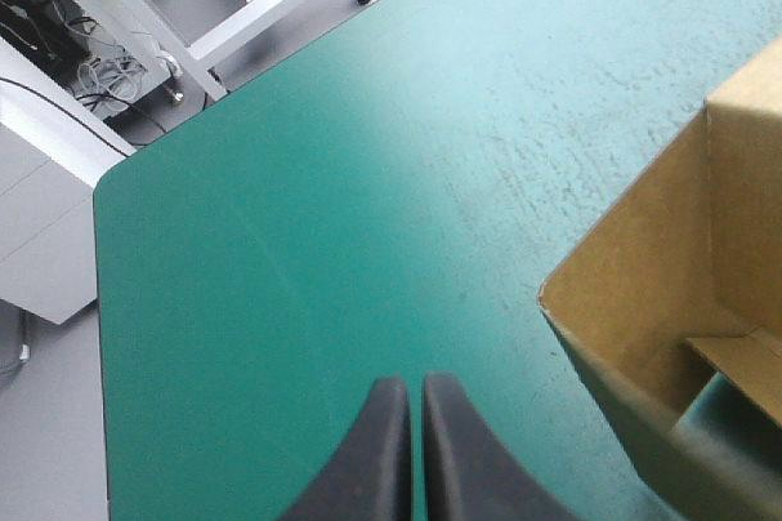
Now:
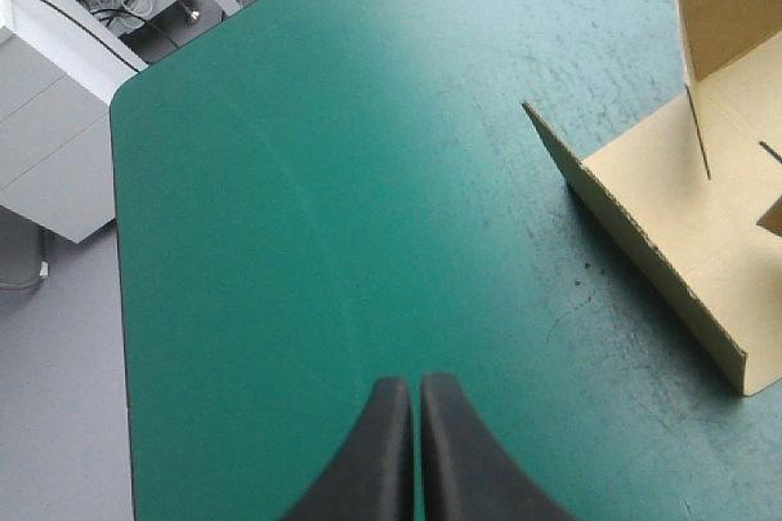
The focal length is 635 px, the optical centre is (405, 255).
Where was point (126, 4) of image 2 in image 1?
[111, 89]
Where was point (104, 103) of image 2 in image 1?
[89, 187]
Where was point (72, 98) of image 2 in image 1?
[57, 181]
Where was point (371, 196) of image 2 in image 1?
[350, 273]
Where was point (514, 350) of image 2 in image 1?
[495, 423]
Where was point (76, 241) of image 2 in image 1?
[57, 323]
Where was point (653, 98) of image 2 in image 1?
[614, 173]
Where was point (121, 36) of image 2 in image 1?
[106, 119]
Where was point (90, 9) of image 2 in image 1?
[76, 95]
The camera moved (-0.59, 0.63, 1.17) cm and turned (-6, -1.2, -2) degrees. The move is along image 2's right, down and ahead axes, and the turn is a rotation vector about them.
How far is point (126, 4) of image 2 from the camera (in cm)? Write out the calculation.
Same point in image 1: (111, 89)
Lens distortion: small
Corrected for the turn = (111, 89) rotated by (6, 1.2, 2) degrees = (124, 7)
Parallax in y = 7 − 4 = 3 px, too small to triangulate
Depth ≈ 205.3 cm
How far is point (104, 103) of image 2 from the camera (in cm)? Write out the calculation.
Same point in image 1: (89, 187)
Lens distortion: small
Corrected for the turn = (89, 187) rotated by (6, 1.2, 2) degrees = (104, 109)
Parallax in y = 109 − 103 = 6 px, too small to triangulate
Depth ≈ 157.9 cm
